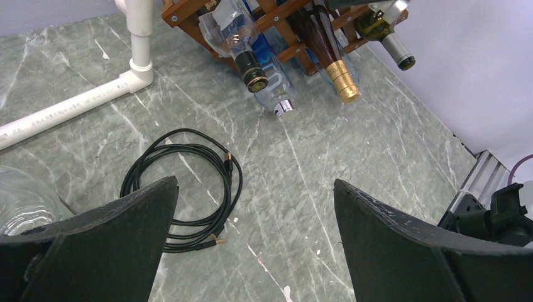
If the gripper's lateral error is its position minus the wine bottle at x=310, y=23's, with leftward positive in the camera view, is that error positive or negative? positive
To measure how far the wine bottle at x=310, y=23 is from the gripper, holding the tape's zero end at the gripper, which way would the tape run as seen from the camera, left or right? right
